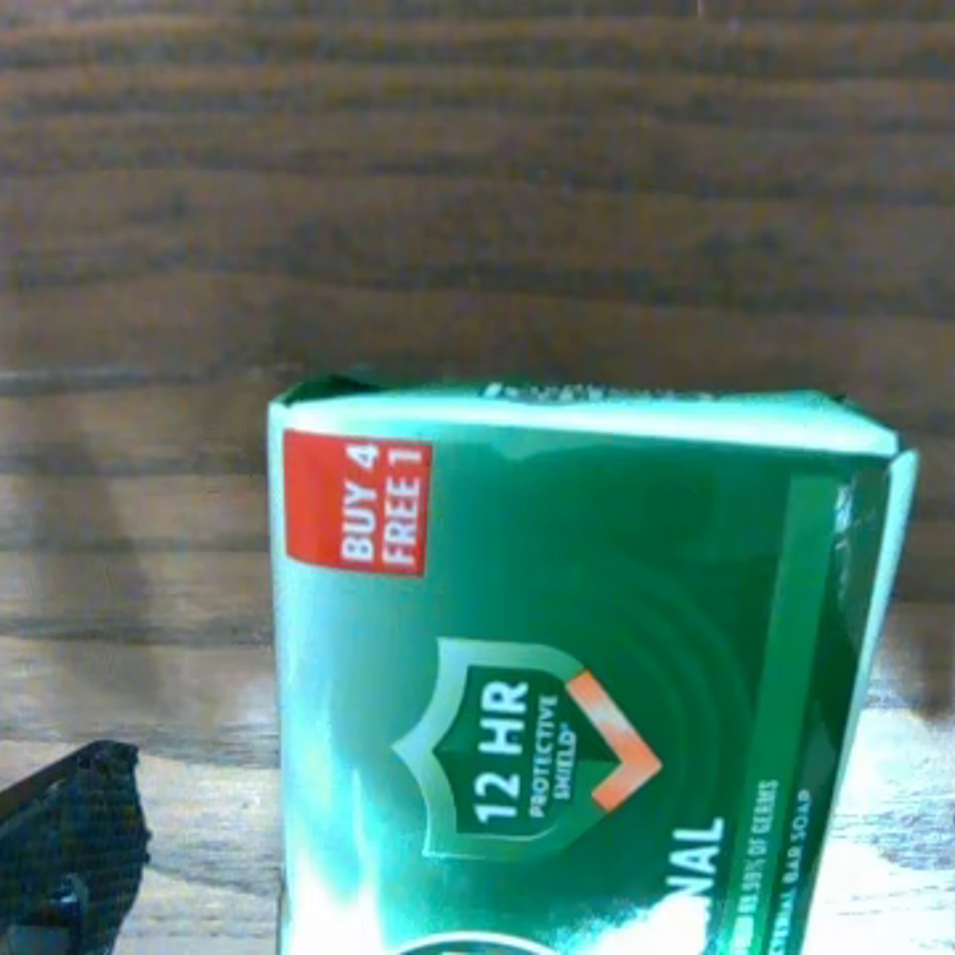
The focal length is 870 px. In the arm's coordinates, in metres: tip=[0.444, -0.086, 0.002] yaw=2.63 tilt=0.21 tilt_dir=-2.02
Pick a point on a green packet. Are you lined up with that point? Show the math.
Green packet: pixel (584, 561)
Going straight down, the gripper lands at: (526, 783)
Error right in the picture ≈ 0.005 m
Error up in the picture ≈ 0.032 m
Picture right, in the arm's axes = (cos(yaw), sin(yaw)) = (cos(2.63), sin(2.63)) = (-0.872, 0.490)
Picture up, in the arm's axes = (-sin(yaw), cos(yaw)) = (-0.490, -0.872)
Move = error right * picture right + error up * picture up = 0.005 * (-0.872, 0.490) + 0.032 * (-0.490, -0.872) = (-0.020, -0.025) m
Target = tip + move = (0.444, -0.086) + (-0.020, -0.025) = (0.424, -0.111) m
Length of the move = sqrt((-0.020)^2 + (-0.025)^2) = 0.032 m
Lined up (within 0.02 m)? 0.032 >= 0.02, so no
